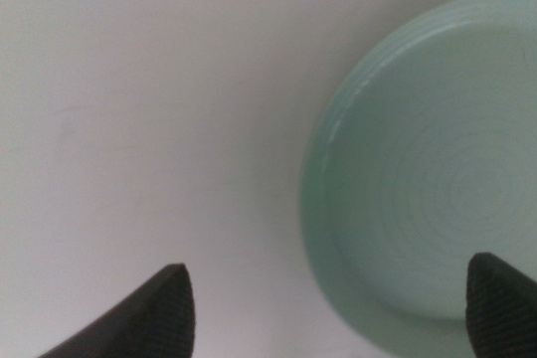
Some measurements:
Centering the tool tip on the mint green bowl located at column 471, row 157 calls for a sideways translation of 7.1 centimetres to the right.
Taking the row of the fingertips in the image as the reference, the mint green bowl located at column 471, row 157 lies above it.
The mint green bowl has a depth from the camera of 21.9 centimetres.
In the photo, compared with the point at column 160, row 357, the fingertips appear higher.
